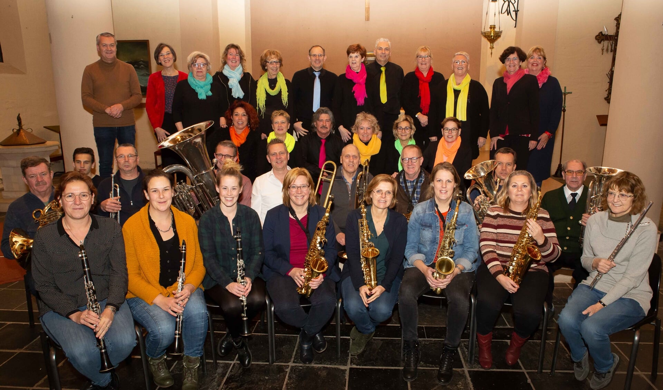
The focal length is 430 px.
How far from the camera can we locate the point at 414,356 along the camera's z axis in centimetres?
287

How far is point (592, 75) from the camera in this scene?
855 cm

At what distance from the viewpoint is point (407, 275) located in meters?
3.05

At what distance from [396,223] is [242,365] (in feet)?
4.76

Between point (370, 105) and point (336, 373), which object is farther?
point (370, 105)

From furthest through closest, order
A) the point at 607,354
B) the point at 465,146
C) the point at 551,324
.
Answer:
the point at 465,146 > the point at 551,324 > the point at 607,354

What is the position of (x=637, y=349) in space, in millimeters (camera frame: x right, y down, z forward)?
(1915, 967, 2705)

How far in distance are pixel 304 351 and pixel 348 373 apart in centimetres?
34

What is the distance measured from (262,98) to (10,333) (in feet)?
10.2

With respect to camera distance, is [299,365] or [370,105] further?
[370,105]

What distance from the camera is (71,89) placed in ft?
17.7

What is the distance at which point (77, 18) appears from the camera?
5180mm

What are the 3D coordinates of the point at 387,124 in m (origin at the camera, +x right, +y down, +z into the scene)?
(0.65, -0.81, 4.99)

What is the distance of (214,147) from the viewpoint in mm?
4578

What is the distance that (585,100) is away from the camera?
28.6 ft

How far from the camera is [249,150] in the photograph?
180 inches

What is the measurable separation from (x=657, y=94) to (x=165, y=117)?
550 centimetres

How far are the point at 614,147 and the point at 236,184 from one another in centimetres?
455

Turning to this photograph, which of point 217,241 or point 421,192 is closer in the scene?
point 217,241

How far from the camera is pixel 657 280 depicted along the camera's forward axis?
2.76 meters

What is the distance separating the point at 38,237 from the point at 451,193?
2.68 m

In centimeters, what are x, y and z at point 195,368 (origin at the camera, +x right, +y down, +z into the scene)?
(-87, 111, 276)

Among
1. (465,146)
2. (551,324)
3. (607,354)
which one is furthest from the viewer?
(465,146)
